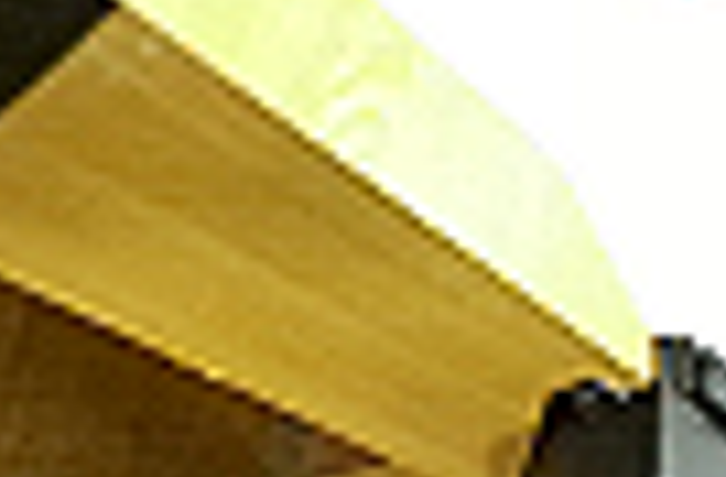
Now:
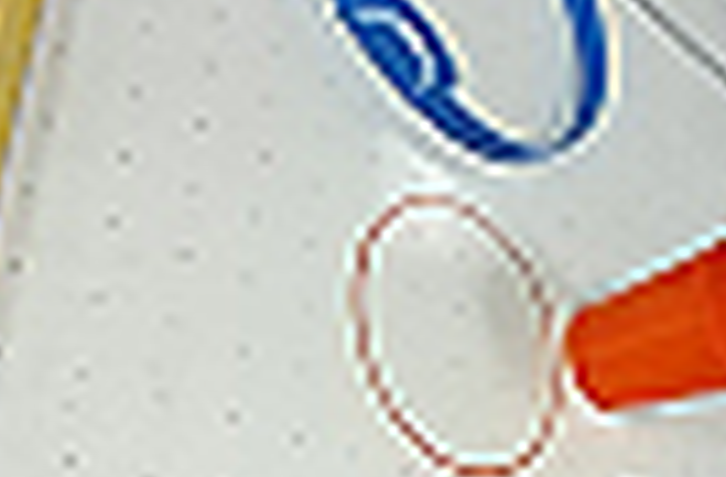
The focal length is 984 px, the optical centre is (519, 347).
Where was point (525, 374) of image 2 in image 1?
out of view
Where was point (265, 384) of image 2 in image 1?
out of view
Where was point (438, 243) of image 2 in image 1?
out of view
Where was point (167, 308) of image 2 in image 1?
out of view
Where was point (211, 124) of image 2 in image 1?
out of view
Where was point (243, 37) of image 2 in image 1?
out of view
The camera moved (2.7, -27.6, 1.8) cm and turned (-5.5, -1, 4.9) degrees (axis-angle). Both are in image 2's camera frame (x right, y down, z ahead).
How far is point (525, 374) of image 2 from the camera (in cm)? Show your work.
In image 1: out of view, so can't triangulate
Estimated depth: about 44.6 cm
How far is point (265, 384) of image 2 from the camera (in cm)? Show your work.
In image 1: out of view, so can't triangulate
Estimated depth: about 33.8 cm
